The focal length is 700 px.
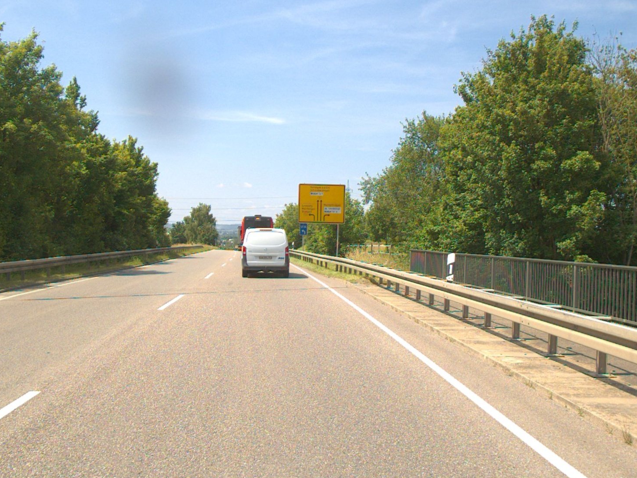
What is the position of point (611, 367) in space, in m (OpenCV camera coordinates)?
(3.36, 1.40, 8.22)

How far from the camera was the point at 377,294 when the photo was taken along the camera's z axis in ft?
60.8

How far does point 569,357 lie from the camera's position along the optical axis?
8974mm

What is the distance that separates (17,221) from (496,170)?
19.6 m

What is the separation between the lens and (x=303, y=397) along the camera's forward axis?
22.5ft

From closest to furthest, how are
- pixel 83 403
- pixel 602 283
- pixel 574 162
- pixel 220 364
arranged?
pixel 83 403 → pixel 220 364 → pixel 602 283 → pixel 574 162

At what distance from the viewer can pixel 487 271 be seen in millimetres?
19094

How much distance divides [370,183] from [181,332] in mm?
27607

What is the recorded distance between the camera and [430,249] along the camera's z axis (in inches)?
986

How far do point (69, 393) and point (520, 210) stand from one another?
19074 mm

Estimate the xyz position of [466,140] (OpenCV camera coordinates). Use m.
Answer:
(4.85, -3.05, 23.22)

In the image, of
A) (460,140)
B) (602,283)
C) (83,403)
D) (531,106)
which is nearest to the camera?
(83,403)

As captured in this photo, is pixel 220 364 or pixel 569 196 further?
pixel 569 196

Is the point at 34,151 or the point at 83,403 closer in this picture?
the point at 83,403

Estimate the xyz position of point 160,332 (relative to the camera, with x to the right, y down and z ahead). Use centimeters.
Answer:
(-255, 143, 1124)

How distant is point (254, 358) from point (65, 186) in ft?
98.2

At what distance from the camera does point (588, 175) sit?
22493 millimetres

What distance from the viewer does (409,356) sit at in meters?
9.23

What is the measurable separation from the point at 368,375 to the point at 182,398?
2300 mm

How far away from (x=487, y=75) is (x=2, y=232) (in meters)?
19.8

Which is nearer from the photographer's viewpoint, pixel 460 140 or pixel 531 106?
pixel 531 106

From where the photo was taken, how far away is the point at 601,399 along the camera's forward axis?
21.9ft

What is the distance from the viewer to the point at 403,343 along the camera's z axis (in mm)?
10460
